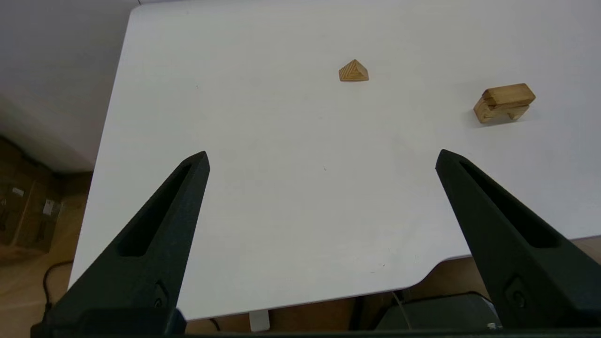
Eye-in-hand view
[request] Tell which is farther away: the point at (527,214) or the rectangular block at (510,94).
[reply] the rectangular block at (510,94)
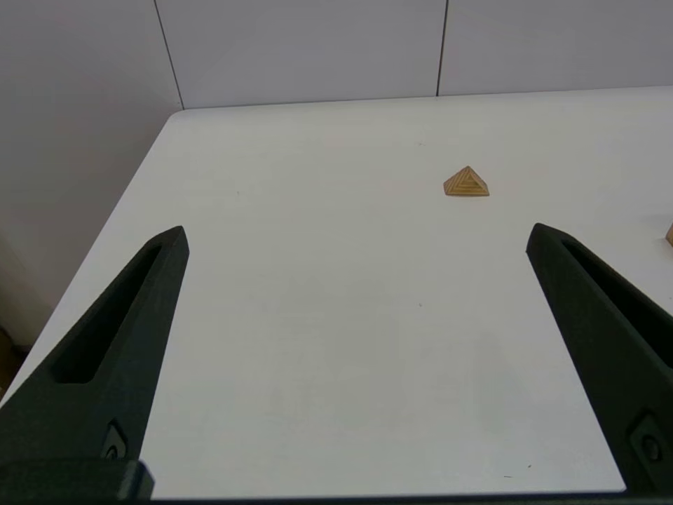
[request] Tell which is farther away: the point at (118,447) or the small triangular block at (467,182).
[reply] the small triangular block at (467,182)
